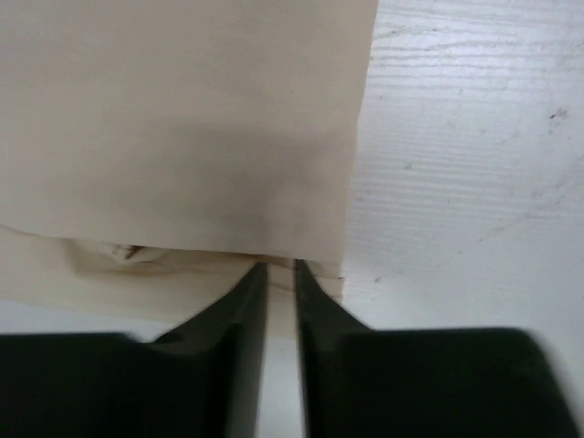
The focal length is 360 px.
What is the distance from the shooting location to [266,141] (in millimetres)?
180

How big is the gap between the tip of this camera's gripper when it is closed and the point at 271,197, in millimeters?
48

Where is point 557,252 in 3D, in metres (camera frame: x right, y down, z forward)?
(0.136, 0.016, 0.184)

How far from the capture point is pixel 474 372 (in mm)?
31

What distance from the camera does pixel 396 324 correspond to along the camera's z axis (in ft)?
0.674

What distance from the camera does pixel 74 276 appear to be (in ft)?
0.699

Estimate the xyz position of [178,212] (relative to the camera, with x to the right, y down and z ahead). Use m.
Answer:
(-0.061, -0.005, 0.192)

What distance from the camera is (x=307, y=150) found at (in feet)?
0.587

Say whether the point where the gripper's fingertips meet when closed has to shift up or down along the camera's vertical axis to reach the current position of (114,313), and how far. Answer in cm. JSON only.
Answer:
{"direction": "down", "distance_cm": 3.7}

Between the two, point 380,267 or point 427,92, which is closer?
point 427,92

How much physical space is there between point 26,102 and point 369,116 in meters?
0.182

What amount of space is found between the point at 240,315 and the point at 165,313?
0.144 m

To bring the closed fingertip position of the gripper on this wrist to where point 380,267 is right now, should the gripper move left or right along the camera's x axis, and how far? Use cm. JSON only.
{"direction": "right", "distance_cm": 5.2}

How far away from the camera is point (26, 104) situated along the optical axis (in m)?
0.192

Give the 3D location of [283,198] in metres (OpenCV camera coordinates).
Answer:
(-0.005, -0.012, 0.184)

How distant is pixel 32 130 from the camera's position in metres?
0.194

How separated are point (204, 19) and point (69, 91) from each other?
0.271 feet

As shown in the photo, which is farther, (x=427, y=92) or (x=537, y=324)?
(x=537, y=324)

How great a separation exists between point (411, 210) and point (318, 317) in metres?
0.118

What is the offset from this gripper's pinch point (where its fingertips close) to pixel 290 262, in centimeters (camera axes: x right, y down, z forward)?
(0.4, 0.2, 4.3)

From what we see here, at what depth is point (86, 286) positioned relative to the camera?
0.214m

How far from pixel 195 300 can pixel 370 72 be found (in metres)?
0.155

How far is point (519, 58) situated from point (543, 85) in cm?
1.7

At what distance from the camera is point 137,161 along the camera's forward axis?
191 mm
